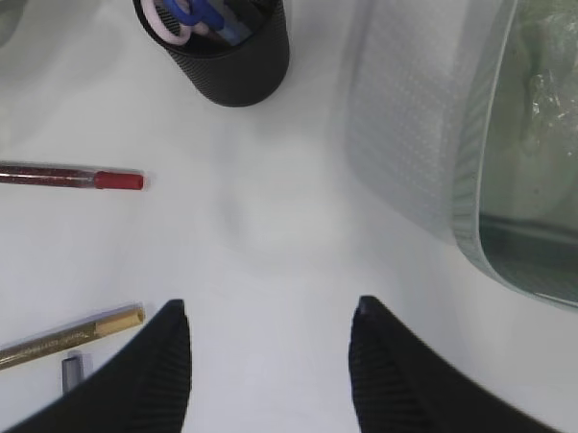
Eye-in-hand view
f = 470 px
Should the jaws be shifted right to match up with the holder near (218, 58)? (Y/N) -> N
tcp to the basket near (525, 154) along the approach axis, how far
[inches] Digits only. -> 8.2
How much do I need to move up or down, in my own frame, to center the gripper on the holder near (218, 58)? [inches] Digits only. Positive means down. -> -1.7
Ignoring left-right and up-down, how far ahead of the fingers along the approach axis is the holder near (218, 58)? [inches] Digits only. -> 6.6
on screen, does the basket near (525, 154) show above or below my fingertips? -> above
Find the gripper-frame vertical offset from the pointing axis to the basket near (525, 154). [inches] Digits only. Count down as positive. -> 1.0
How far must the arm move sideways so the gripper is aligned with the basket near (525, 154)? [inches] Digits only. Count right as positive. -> 7.1
